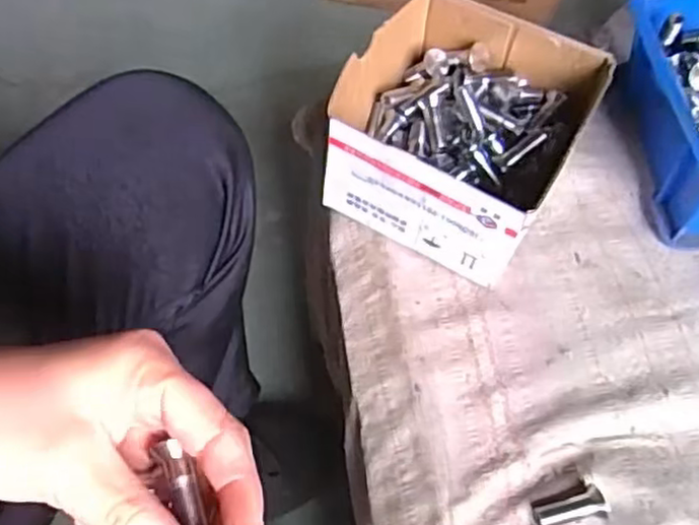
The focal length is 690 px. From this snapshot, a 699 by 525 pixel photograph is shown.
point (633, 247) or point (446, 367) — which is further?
point (633, 247)

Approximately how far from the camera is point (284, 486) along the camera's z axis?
652mm

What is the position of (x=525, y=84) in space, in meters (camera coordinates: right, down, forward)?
(0.120, -0.122, 0.492)

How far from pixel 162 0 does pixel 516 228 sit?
970mm

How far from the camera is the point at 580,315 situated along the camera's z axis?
1.459ft

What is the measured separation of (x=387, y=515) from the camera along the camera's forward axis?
381 millimetres

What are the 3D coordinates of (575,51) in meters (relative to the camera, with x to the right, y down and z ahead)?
(0.143, -0.135, 0.459)

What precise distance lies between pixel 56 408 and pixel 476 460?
248 mm

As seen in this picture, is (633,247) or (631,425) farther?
(633,247)

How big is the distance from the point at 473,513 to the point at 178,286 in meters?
0.203

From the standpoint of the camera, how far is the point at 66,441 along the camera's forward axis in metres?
0.213

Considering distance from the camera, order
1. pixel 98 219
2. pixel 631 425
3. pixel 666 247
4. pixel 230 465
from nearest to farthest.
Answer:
pixel 230 465
pixel 98 219
pixel 631 425
pixel 666 247

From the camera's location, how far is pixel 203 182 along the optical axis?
15.35 inches

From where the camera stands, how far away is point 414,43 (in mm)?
490

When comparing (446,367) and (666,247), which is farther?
(666,247)

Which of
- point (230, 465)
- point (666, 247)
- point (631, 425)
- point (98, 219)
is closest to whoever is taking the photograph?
point (230, 465)

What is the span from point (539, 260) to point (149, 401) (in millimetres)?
309

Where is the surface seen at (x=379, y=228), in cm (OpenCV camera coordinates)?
(1.9, -2.2, 46.2)

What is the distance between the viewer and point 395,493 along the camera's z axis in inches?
15.16

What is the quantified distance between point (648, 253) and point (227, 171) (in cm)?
28.1

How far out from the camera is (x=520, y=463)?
1.282 ft

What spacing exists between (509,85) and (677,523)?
0.285 metres

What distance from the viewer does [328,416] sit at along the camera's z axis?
2.268 ft
